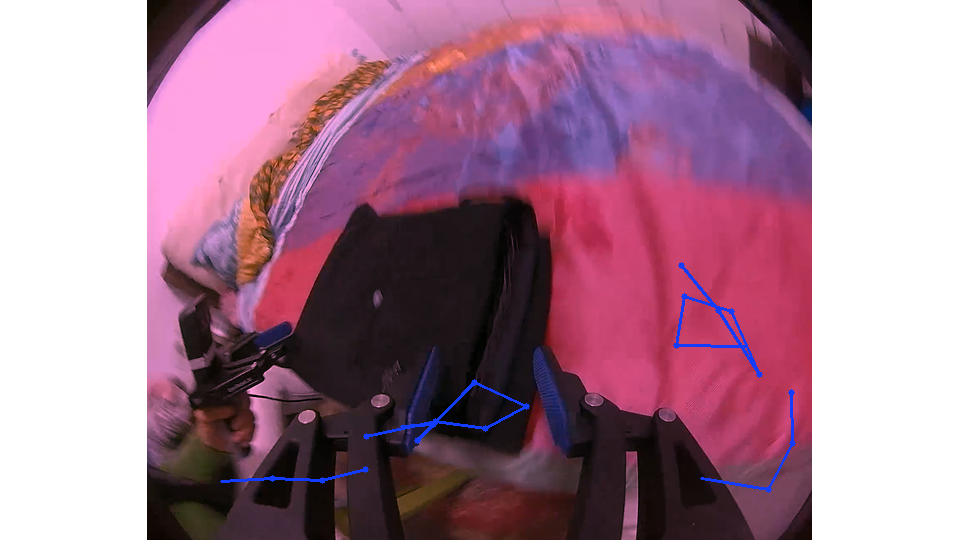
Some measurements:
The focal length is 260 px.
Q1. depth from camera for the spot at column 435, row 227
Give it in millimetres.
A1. 212

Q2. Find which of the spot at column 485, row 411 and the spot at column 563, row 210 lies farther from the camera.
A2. spot at column 563, row 210

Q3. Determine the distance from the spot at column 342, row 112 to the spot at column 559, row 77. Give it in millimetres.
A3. 990

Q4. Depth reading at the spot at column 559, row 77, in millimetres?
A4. 343

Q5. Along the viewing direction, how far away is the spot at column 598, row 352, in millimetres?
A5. 170

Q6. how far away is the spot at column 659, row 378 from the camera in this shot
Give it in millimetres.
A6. 139

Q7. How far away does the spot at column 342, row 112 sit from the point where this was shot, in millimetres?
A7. 823

